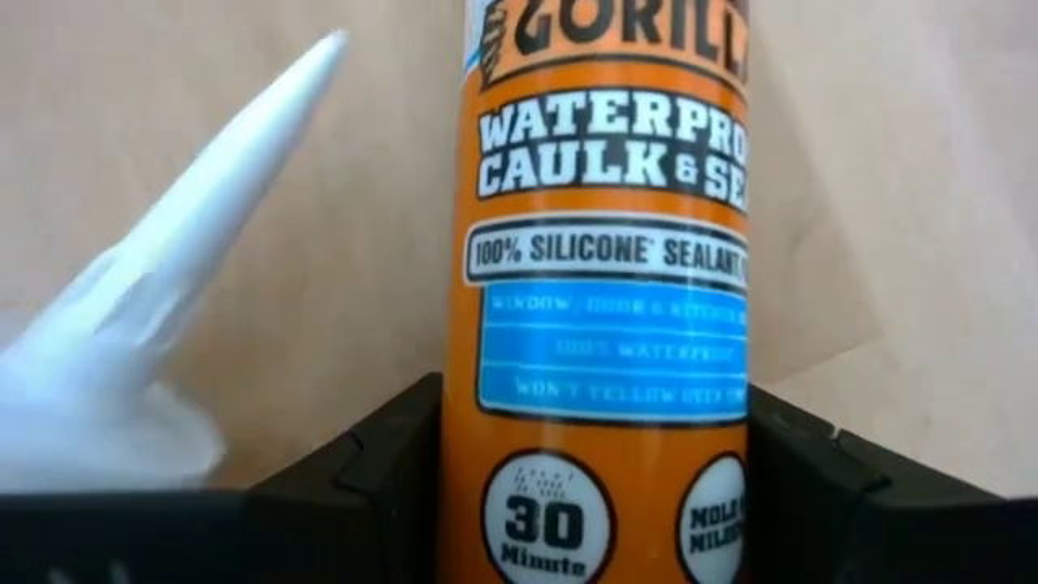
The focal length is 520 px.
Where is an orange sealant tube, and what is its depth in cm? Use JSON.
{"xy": [592, 493], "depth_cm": 6.6}
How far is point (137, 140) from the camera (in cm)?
9.9
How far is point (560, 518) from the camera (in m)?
0.066
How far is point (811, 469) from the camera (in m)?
0.065
